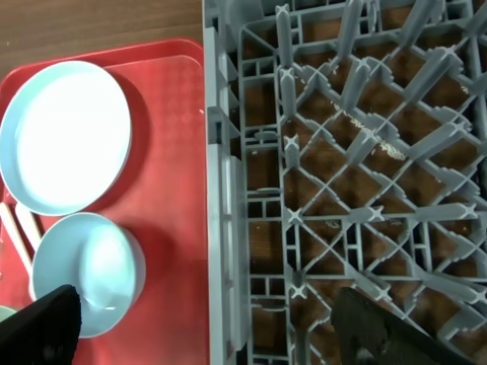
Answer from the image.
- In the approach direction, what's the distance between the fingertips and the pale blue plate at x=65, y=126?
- Still 13 inches.
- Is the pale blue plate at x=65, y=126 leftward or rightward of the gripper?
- Pretty sure it's left.
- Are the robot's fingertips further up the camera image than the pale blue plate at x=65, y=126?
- No.
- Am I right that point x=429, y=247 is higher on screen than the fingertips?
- Yes.
